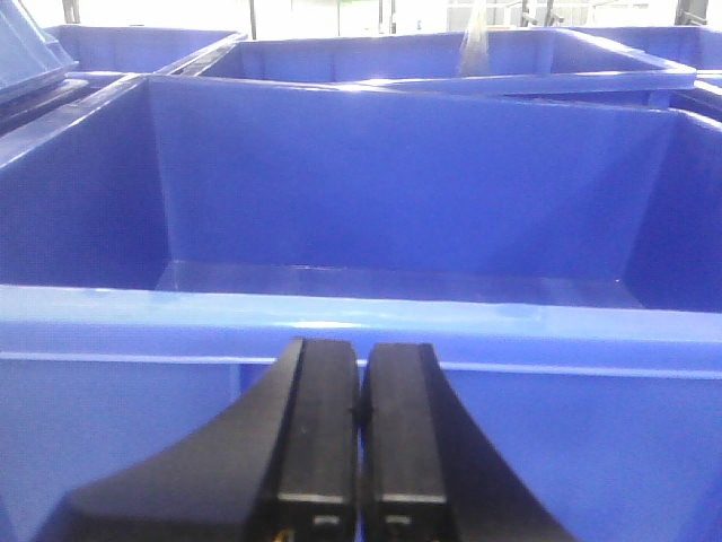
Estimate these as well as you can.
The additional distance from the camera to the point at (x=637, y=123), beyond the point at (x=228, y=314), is 297 millimeters.
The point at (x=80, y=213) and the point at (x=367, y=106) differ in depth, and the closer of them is the point at (x=80, y=213).
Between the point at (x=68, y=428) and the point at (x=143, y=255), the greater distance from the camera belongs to the point at (x=143, y=255).
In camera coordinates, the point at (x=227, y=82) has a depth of 469 millimeters.
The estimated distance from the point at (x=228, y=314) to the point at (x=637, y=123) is 432 millimeters.
